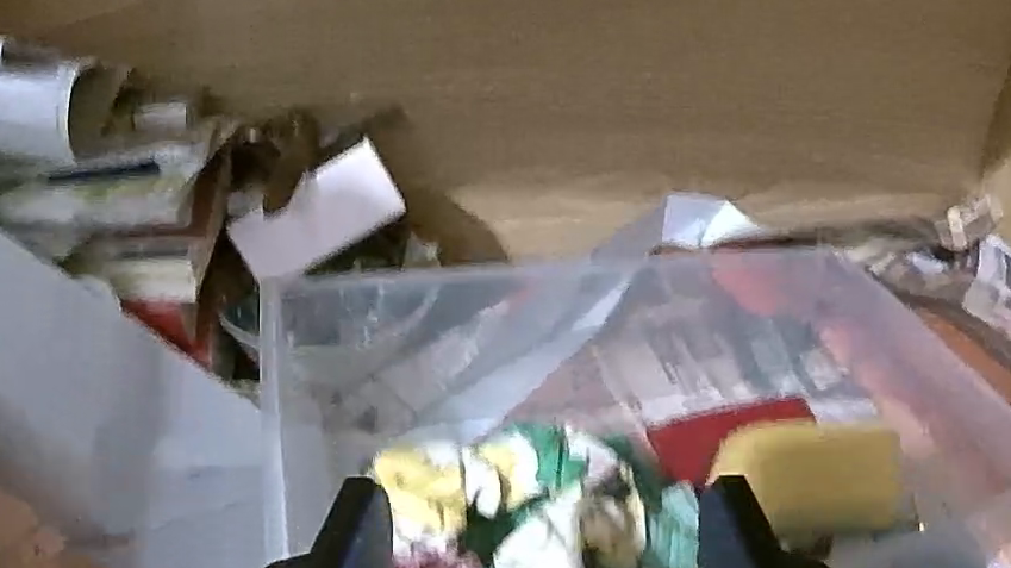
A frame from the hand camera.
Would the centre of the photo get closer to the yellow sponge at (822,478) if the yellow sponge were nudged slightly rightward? no
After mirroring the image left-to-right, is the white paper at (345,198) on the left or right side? right
